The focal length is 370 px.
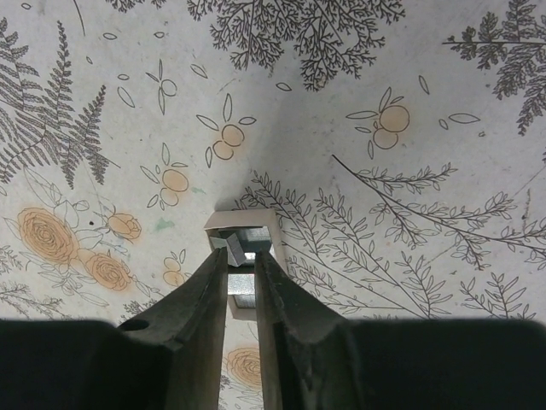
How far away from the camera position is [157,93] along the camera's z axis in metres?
0.147

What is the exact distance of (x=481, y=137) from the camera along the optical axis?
0.433 ft

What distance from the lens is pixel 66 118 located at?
0.161 meters

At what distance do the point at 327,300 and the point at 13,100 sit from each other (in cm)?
17.7

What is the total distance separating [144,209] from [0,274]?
13.9cm

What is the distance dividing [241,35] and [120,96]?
5.8cm

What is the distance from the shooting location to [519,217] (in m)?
0.143

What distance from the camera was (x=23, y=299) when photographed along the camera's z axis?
23.9 cm

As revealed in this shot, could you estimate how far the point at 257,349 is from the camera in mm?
212

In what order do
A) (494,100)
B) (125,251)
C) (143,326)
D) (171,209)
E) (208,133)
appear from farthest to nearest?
(125,251) > (171,209) > (208,133) > (494,100) > (143,326)

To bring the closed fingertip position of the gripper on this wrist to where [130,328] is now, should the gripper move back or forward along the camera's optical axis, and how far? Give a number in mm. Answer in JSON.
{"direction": "back", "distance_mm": 81}

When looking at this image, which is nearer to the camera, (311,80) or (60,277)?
(311,80)

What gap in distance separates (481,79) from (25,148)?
0.648ft

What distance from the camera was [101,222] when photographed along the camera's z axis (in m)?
0.188

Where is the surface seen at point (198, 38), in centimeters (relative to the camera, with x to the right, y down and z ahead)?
(-2.7, -6.1, 13.3)

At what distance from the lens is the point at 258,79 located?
0.447 feet

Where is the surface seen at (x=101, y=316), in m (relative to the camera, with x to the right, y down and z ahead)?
(-0.111, 0.072, 0.229)

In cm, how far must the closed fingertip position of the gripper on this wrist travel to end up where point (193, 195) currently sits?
3.9

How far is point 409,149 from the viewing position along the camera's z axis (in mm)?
139

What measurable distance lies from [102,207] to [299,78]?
11.8 cm

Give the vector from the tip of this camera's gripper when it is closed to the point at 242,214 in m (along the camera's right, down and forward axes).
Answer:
(0.000, -0.016, 0.012)

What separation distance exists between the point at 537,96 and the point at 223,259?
0.114m

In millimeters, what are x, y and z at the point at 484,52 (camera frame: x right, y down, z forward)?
(65, -47, 119)

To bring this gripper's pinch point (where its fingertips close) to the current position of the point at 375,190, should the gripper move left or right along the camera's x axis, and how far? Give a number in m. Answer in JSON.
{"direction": "right", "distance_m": 0.053}

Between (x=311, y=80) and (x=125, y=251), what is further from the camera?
(x=125, y=251)

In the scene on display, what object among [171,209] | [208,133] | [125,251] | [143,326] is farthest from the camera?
[125,251]
